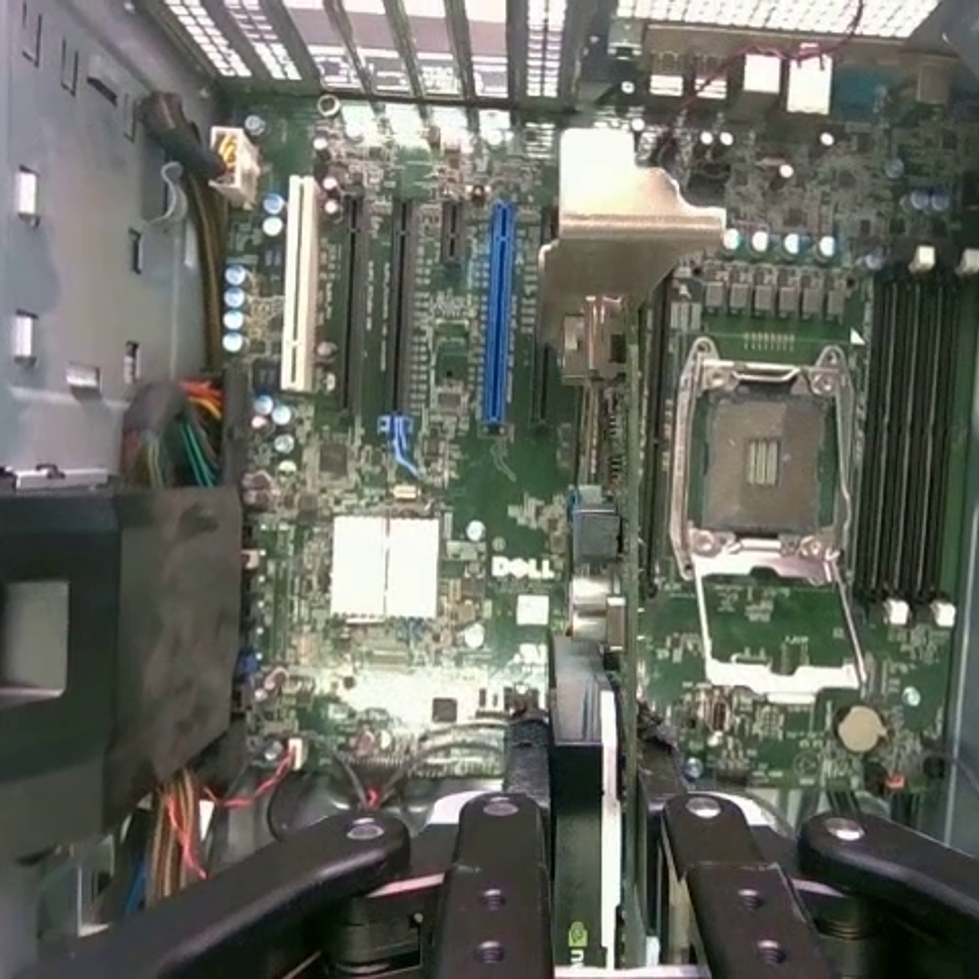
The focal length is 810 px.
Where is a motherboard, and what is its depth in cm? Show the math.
Pixel: (451, 464)
Opposite edges: (253, 397), (964, 441)
Span in pixels = sqrt((964 - 253)**2 + (441 - 397)**2) = 712 px
Physical span ~ 30.3 cm
Distance from the camera = focal length * physical span / span in pixels = 810 * 30.3 / 712 = 34.5 cm
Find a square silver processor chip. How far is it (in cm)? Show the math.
Pixel: (763, 439)
Opposite edges: (759, 534), (766, 395)
Span in pixels = sqrt((766 - 759)**2 + (534 - 395)**2) = 139 px
Physical span ~ 5.9 cm
Distance from the camera = focal length * physical span / span in pixels = 810 * 5.9 / 139 = 34.4 cm
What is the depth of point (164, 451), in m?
0.275
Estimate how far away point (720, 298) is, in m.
0.337
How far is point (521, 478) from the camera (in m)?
0.342
